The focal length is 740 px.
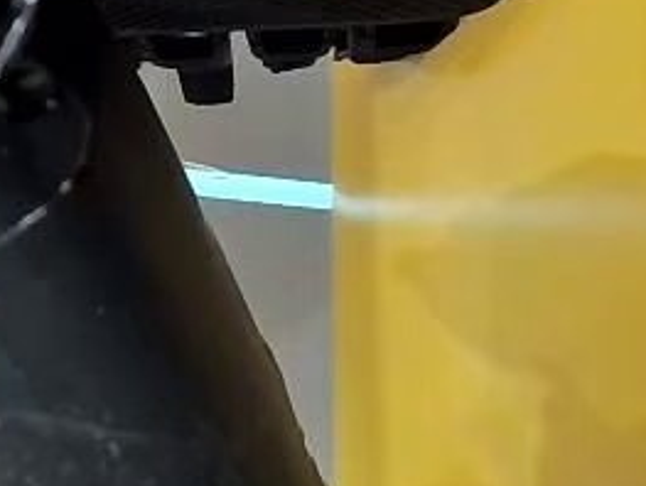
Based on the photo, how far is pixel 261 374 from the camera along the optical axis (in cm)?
7.3

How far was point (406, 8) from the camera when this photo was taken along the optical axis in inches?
2.96

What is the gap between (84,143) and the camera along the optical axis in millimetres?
54

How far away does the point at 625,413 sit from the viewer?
20.5 cm

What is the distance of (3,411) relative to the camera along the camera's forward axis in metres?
0.059

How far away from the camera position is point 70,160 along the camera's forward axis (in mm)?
54

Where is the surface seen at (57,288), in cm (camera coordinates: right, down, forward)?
(-2.1, 0.4, 5.6)

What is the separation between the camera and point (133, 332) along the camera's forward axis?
60mm

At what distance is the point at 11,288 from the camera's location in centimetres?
5.4

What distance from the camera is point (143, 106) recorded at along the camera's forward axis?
62mm

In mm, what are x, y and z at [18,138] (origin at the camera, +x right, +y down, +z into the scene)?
(-22, -8, 52)
